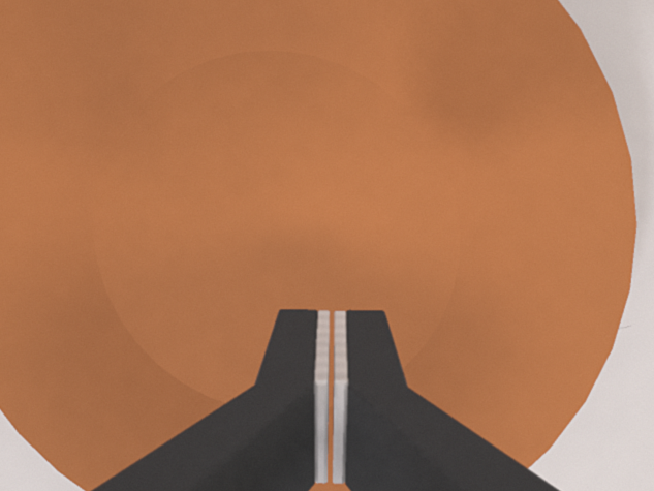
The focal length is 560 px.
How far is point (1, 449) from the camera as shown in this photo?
0.20m

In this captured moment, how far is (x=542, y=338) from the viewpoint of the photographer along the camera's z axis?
16.0cm

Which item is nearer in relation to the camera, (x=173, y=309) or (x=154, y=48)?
(x=154, y=48)

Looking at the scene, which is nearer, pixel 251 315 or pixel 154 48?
pixel 154 48

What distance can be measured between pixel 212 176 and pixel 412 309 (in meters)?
0.07

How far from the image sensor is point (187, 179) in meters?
0.17

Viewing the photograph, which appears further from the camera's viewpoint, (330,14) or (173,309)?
(173,309)

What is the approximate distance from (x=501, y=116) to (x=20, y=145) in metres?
0.14

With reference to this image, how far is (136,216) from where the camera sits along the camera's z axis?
0.570 ft

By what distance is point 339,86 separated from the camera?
0.521 ft

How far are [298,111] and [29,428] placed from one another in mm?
130

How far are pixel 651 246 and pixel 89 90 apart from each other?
0.555 ft

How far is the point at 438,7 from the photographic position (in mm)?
143

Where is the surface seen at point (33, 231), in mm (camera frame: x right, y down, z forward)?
(-89, -4, 171)

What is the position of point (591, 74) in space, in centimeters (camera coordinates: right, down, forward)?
(6.5, -4.2, 13.8)

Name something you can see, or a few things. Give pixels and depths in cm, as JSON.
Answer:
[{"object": "plate", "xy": [300, 201], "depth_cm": 16.8}]

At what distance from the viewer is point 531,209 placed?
0.15 metres

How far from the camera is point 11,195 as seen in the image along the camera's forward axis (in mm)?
167
